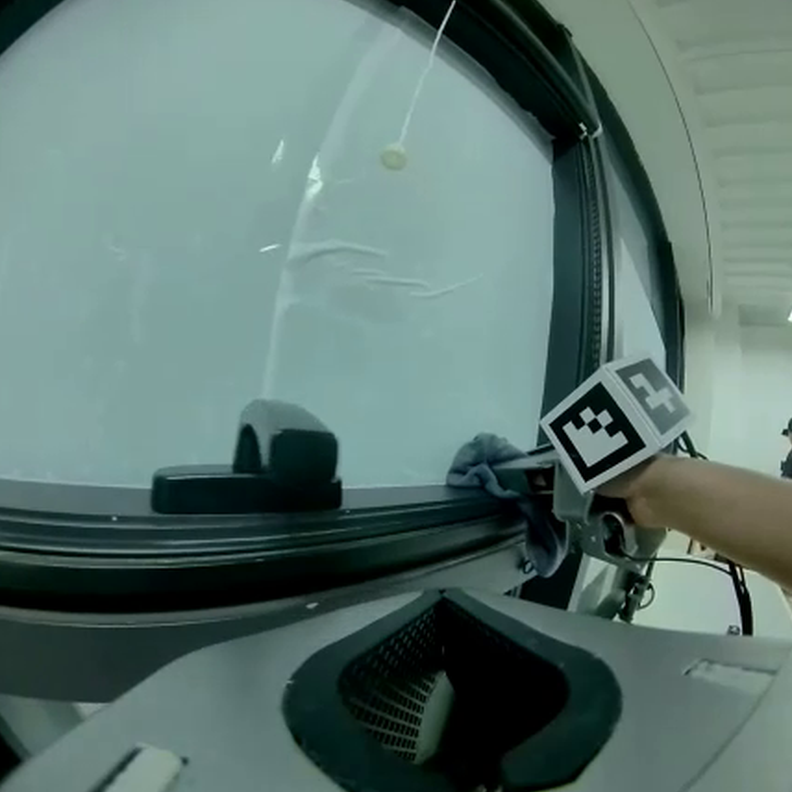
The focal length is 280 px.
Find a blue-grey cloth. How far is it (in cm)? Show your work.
Location: (470, 469)
Edges: (464, 446), (567, 550)
Size in the image = sqrt((567 - 464)^2 + (550 - 446)^2) = 146 px
Actual size ≈ 16.0 cm
Depth = focal length * actual size / size in the image = 280 * 16.0 / 146 = 30.7 cm
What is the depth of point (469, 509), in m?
0.24
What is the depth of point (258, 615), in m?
0.13
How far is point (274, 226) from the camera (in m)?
0.17
